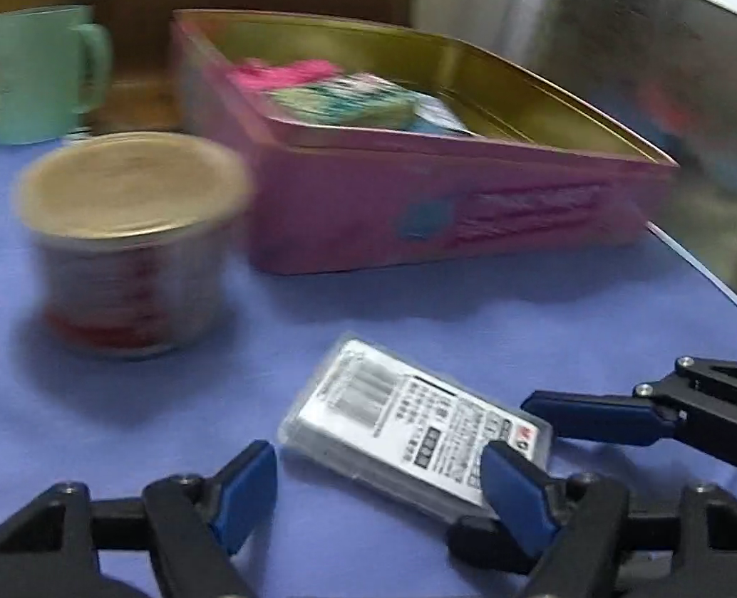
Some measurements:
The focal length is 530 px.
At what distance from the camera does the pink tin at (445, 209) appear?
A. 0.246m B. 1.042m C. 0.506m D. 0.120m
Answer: A. 0.246m
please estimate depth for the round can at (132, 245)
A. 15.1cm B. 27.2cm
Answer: A. 15.1cm
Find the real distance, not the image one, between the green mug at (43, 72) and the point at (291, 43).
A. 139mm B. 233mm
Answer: B. 233mm
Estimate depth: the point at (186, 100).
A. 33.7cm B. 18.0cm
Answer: A. 33.7cm
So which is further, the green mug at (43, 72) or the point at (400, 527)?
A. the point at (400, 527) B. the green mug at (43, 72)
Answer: B. the green mug at (43, 72)
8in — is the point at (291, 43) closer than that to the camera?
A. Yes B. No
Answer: B. No
